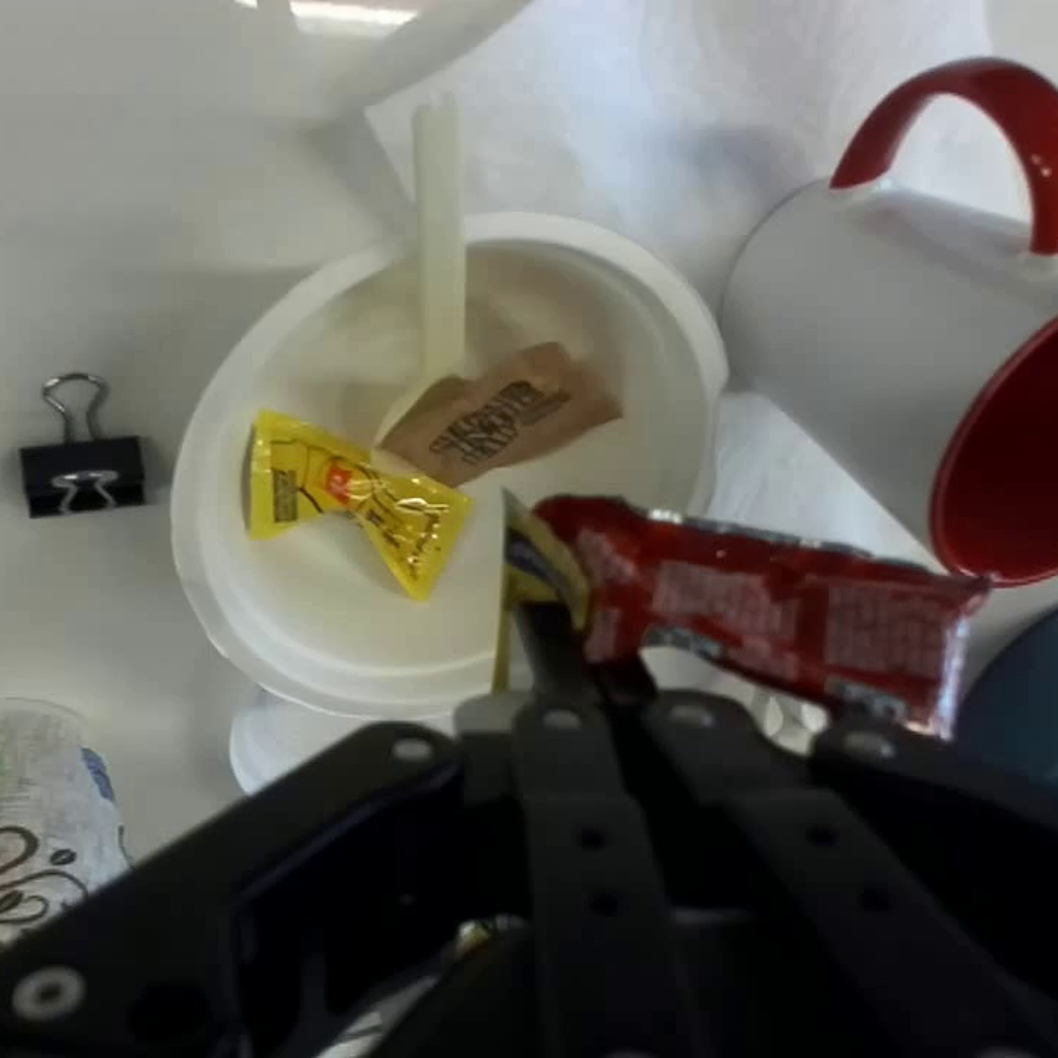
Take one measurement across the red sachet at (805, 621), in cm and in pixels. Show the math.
True size ≈ 5.2 cm
Opposite edges: (585, 575), (962, 655)
Size in pixels = √((962 - 585)² + (655 - 575)²) = 385 px
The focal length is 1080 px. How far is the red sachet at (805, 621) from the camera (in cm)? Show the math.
Depth = focal length · true size / size in pixels = 1080 · 5.2 / 385 = 14.6 cm
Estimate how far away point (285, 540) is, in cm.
32.3
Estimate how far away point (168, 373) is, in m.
0.30
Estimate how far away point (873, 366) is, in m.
0.28
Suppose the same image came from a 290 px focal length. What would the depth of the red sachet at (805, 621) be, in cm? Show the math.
Depth = focal length · true size / size in pixels = 290 · 5.2 / 385 = 3.9 cm
